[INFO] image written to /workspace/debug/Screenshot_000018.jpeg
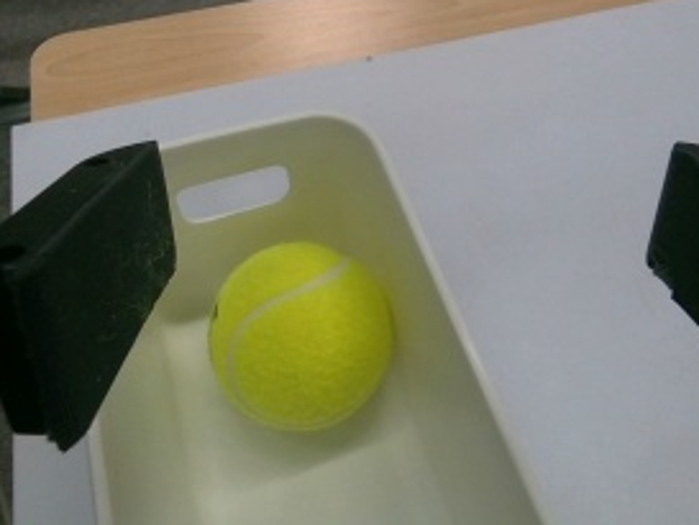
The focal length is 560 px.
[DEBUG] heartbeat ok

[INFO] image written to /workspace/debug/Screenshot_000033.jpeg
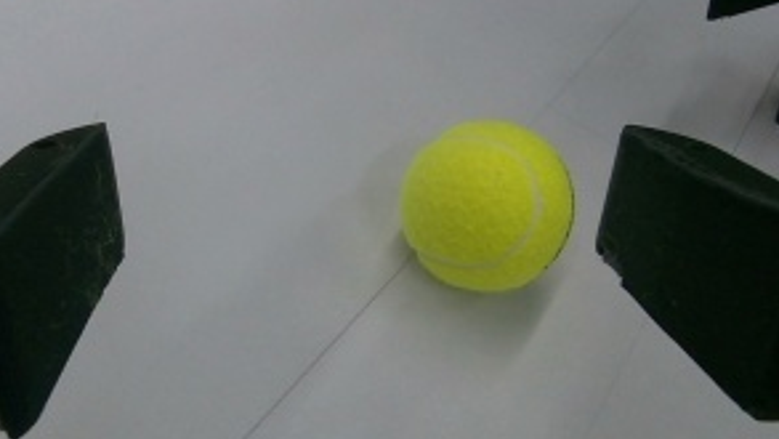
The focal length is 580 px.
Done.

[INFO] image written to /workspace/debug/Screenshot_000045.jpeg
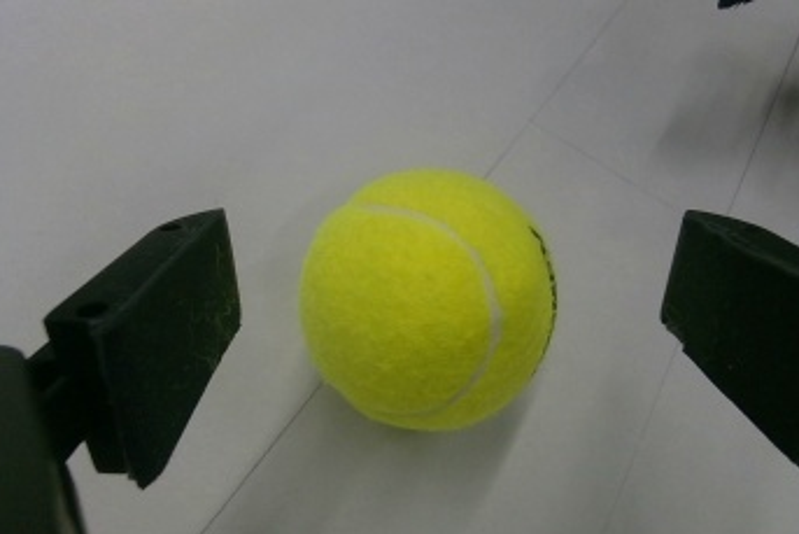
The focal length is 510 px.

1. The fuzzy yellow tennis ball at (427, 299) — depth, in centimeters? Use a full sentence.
From the viewpoint of this photo, the fuzzy yellow tennis ball at (427, 299) is 10.2 centimetres away.
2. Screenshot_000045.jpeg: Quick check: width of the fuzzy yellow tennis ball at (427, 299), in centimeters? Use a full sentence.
A gripper closing on the fuzzy yellow tennis ball at (427, 299) needs an opening of about 5.9 centimetres.
